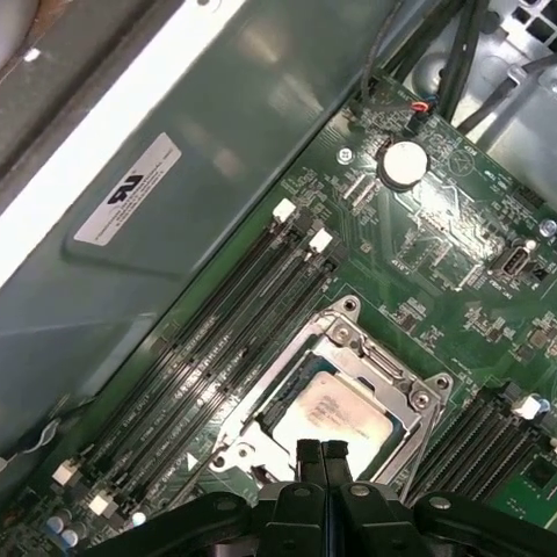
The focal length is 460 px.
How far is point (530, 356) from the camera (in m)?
0.21
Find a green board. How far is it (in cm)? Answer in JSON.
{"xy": [424, 246], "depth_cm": 21.4}
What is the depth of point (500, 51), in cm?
23.5
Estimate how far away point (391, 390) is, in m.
0.20
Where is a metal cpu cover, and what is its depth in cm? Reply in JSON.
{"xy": [359, 397], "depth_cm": 20.4}
